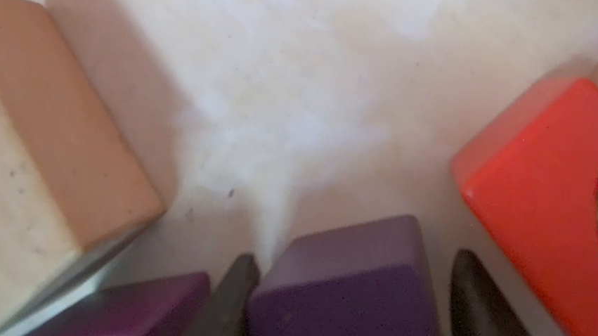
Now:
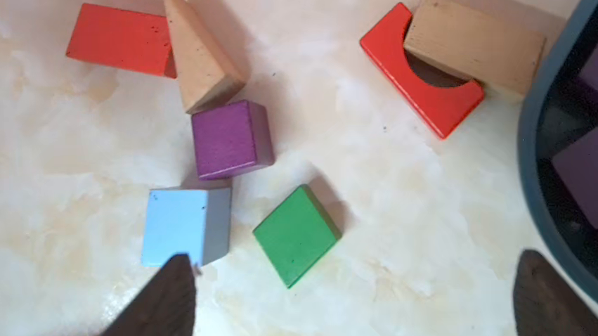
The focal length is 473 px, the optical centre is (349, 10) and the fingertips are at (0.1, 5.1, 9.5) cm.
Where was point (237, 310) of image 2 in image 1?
out of view
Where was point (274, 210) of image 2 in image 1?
out of view
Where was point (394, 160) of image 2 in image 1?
out of view
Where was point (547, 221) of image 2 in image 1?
out of view
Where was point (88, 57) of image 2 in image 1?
out of view
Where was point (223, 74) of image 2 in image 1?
[78, 248]
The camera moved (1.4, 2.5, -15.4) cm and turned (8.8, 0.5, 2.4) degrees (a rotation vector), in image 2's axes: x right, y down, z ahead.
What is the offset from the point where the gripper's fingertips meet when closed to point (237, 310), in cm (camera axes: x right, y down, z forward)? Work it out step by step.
Match in image 1: out of view, so can't triangulate
Depth ≈ 22.7 cm
Right of the camera ≈ -5.4 cm
Down from the camera ≈ 13.4 cm
Offset = (right, down, depth) − fingertips = (-5.4, 13.4, 22.7) − (0.1, 5.1, 9.5) = (-5.5, 8.3, 13.2) cm
Is that point where the fingertips would close? no
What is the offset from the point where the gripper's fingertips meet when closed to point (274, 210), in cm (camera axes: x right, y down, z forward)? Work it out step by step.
Match in image 1: out of view, so can't triangulate
Depth ≈ 22.4 cm
Right of the camera ≈ -3.6 cm
Down from the camera ≈ 8.8 cm
Offset = (right, down, depth) − fingertips = (-3.6, 8.8, 22.4) − (0.1, 5.1, 9.5) = (-3.7, 3.7, 12.9) cm
Is that point where the fingertips would close? no
